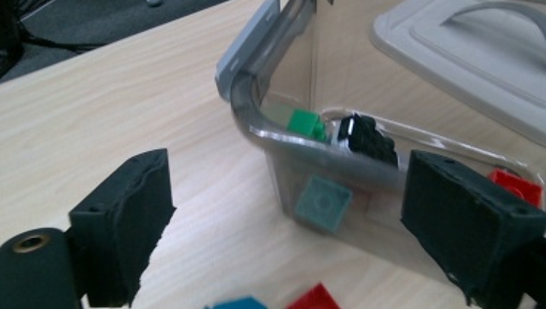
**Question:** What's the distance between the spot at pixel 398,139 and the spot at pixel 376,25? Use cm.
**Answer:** Roughly 15.7 centimeters

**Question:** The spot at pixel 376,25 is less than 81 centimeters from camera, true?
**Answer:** Yes

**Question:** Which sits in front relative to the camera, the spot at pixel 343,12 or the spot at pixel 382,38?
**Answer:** The spot at pixel 343,12

